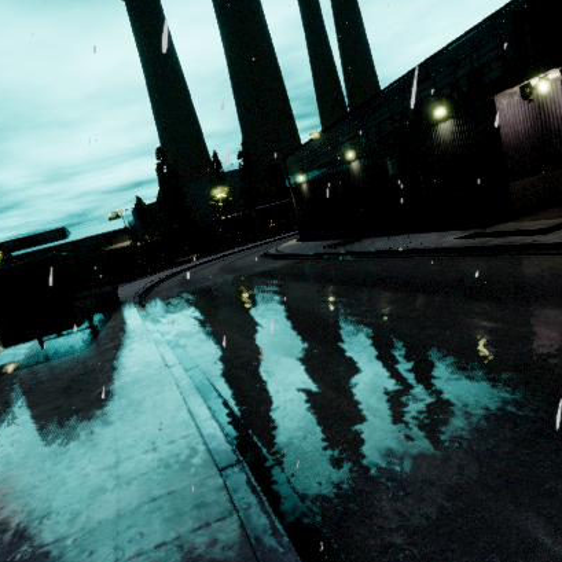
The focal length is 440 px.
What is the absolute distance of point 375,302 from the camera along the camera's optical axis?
13.0m

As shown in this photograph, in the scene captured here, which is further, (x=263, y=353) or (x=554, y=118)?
(x=554, y=118)

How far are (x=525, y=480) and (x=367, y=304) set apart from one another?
8.71 meters

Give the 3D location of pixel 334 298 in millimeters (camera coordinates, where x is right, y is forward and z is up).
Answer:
(1765, 14924, -643)

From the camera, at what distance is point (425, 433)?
18.5 ft

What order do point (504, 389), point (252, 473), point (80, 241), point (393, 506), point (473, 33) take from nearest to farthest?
point (393, 506) < point (252, 473) < point (504, 389) < point (473, 33) < point (80, 241)

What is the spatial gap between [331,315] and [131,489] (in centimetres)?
829

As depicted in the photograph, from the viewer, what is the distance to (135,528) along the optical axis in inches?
182

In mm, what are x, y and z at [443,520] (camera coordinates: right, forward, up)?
(1508, 4132, -2250)

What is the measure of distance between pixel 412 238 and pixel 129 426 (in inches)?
750

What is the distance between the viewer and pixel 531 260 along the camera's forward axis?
13.4m

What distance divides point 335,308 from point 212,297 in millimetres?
10673

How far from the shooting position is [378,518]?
433cm

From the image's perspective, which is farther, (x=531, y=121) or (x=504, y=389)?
(x=531, y=121)

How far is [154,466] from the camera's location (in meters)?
5.87

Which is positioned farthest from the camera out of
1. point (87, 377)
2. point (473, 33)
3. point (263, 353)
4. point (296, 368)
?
point (473, 33)

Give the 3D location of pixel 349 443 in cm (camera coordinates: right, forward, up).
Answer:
(90, 582, -217)

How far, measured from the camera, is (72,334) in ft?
67.6

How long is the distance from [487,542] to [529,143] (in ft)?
61.4

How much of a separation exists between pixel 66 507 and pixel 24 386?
8597 millimetres

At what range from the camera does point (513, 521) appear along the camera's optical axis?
12.9 ft

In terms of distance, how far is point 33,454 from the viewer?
7302mm

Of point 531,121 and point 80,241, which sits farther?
point 80,241
